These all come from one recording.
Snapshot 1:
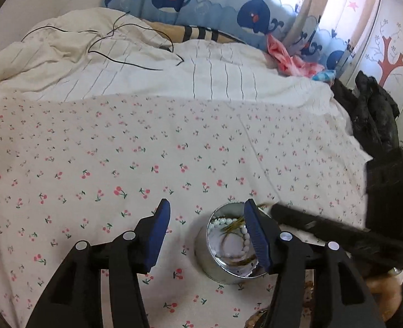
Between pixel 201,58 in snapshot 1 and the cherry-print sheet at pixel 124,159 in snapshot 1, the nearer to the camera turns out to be the cherry-print sheet at pixel 124,159 in snapshot 1.
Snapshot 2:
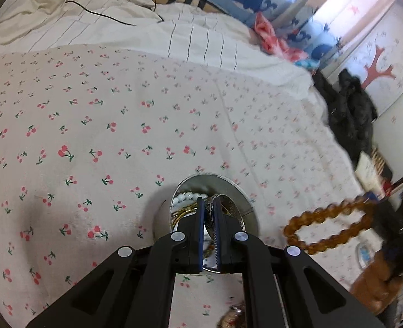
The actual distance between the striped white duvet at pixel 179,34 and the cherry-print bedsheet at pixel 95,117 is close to thirty-six centimetres.
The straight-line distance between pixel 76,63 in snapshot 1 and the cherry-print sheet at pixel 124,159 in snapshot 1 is forty-seven centimetres.
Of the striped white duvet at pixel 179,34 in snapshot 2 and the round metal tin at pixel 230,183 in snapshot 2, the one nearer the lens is the round metal tin.
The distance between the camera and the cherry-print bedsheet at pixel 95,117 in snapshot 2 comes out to seventeen centimetres.
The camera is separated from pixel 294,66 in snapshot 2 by sixty-seven centimetres.
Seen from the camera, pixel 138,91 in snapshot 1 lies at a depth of thirty-seven centimetres.
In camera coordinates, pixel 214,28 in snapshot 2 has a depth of fifty-three centimetres.
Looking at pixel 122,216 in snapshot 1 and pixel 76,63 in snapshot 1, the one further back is pixel 76,63 in snapshot 1.
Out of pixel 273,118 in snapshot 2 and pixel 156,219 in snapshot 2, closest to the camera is pixel 156,219 in snapshot 2.
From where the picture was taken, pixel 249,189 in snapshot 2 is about twenty-four centimetres away.
